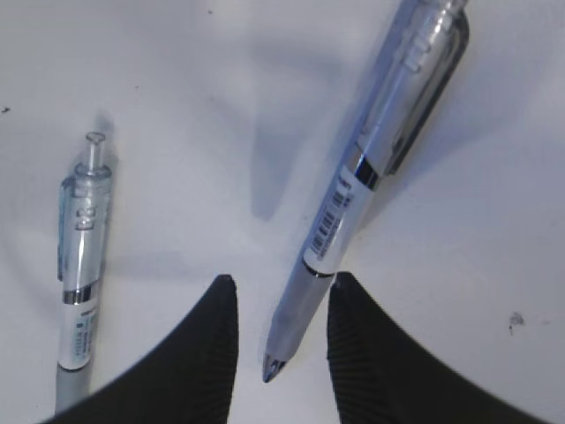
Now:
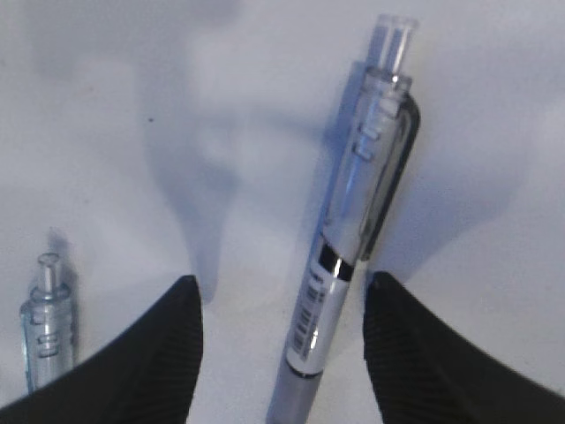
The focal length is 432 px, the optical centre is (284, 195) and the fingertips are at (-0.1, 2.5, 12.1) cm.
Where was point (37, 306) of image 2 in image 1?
[80, 179]
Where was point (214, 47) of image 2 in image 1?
out of view
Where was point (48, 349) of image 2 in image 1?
[85, 223]
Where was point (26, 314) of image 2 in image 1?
[67, 188]
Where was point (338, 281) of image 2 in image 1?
[365, 188]
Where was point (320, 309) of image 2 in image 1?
[344, 213]
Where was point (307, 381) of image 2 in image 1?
[320, 280]
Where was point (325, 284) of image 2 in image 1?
[352, 190]
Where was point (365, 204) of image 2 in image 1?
[403, 117]
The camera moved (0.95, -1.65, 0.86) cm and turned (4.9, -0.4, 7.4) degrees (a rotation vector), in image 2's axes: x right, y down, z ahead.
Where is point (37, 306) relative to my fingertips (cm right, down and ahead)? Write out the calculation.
Match in image 1: (80, 179)
Lens distortion: small
Corrected for the turn = (80, 179) rotated by (-4.9, 0.4, -7.4) degrees = (85, 242)
Parallax in y = 242 - 306 = -64 px
Pixels from centre = 242 - 195 = 47 px
Depth = (focal length · move down - pixels from centre · move ahead) / parallax = (432 · (-1.65) - 47 · 0.86) / (-64) = (-712.8 - 40.42) / (-64) = -753.22 / (-64) = 11.8 cm
Right of the camera = (x - centre x) · depth / focal length = (37 - 284) · 11.8 / 432 = -6.7 cm
Down from the camera = (y - centre y) · depth / focal length = (306 - 195) · 11.8 / 432 = 3.0 cm
From the fingertips = (right, down, depth) - fingertips = (-6.7, 3.0, 11.8) - (-0.1, 2.5, 12.1) = (-6.6, 0.5, -0.3) cm
Between the fingers? no
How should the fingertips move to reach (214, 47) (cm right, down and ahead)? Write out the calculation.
Match in image 1: out of view, so can't triangulate
Estimated depth ≈ 10.2 cm
Right of the camera = (x - centre x) · depth / focal length = (214 - 284) · 10.2 / 432 = -1.7 cm
Down from the camera = (y - centre y) · depth / focal length = (47 - 195) · 10.2 / 432 = -3.5 cm
From the fingertips = (right, down, depth) - fingertips = (-1.7, -3.5, 10.2) - (-0.1, 2.5, 12.1) = (-1.6, -6.0, -1.9) cm
Between the fingers? no
